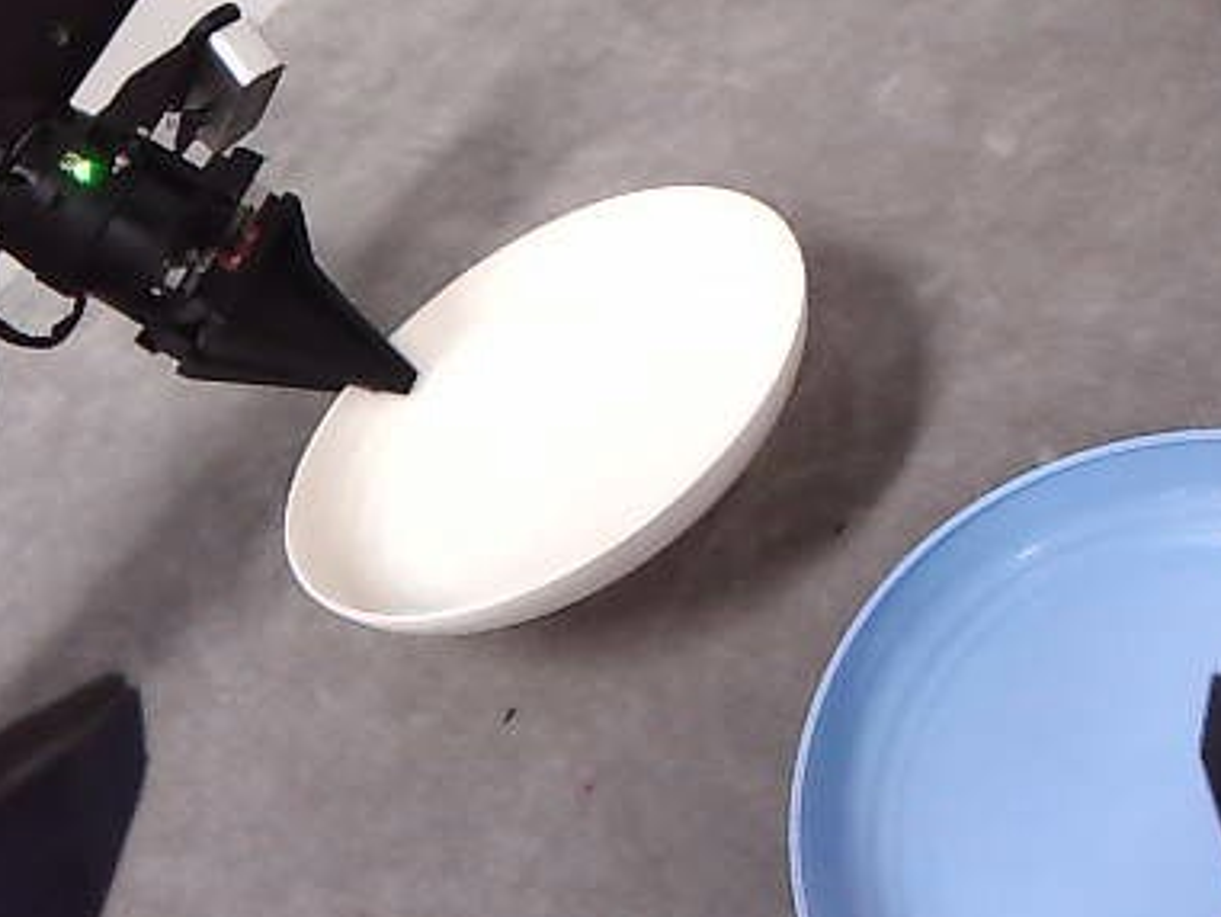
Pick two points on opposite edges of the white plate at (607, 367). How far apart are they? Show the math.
Physical span ≈ 19.0 cm
Edges: (331, 608), (781, 222)
Apparent span = √((781 - 331)² + (608 - 222)²) = 593 px
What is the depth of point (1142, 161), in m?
0.493
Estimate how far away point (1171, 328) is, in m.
0.446
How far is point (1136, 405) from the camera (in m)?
0.434
